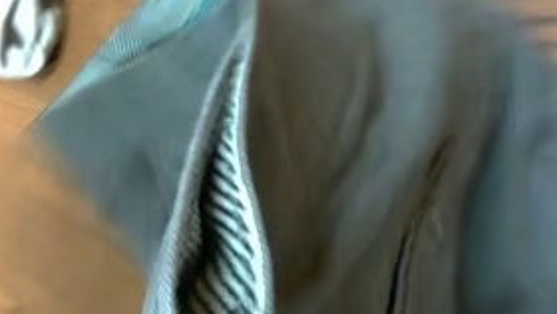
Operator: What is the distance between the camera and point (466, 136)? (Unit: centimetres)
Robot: Point (466, 136) sits about 28.5 cm away.
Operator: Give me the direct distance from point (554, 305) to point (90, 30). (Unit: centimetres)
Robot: It comes to 35.4 cm.
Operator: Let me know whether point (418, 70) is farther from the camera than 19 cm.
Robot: Yes.
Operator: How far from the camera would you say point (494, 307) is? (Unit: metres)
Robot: I'd say 0.277 m.
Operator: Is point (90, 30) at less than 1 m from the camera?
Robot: Yes.
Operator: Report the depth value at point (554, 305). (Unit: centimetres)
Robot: Around 26.9 cm.
